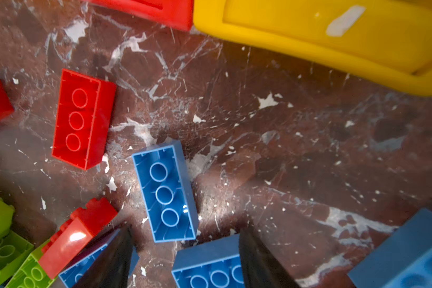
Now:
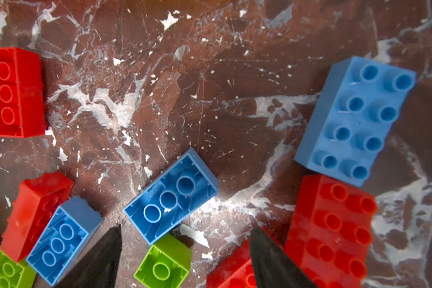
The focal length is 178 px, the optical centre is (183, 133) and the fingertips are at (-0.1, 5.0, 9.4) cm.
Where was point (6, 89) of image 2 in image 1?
[78, 117]
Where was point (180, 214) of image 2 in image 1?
out of view
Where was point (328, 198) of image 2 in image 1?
out of view
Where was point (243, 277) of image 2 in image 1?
out of view
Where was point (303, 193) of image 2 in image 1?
out of view
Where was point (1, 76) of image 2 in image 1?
[77, 103]
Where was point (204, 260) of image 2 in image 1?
out of view
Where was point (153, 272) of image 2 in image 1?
out of view
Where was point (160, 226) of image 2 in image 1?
out of view
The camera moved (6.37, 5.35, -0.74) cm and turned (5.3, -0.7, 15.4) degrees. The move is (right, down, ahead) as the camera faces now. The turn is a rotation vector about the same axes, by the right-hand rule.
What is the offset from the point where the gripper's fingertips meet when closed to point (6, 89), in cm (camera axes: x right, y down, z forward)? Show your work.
In image 1: (78, 117)
Lens distortion: small
Without the rotation = (78, 117) rotated by (-5.3, 0.7, -15.4) degrees = (82, 161)
Shift in x = 82 - 6 = 76 px
Pixels from centre = 82 - 183 = -101 px
Depth = (focal length * move right - pixels from centre * move ahead) / shift = (178 * 6.37 - (-101) * (-0.74)) / 76 = (1133.86 - 74.74) / 76 = 1059.12 / 76 = 13.9 cm
Right of the camera = (x - centre x) * depth / focal length = (6 - 183) * 13.9 / 178 = -13.8 cm
Down from the camera = (y - centre y) * depth / focal length = (89 - 133) * 13.9 / 178 = -3.4 cm
Offset = (right, down, depth) - fingertips = (-13.8, -3.4, 13.9) - (-0.1, 5.0, 9.4) = (-13.7, -8.4, 4.5) cm
Is that point where the fingertips would close? no
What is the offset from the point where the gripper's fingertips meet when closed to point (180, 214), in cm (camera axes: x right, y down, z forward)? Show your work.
In image 1: out of view, so can't triangulate
Depth: about 12.6 cm
Right of the camera: about -0.2 cm
Down from the camera: about 5.4 cm
Offset = (right, down, depth) - fingertips = (-0.2, 5.4, 12.6) - (-0.1, 5.0, 9.4) = (-0.1, 0.4, 3.2) cm
Is that point where the fingertips would close? no
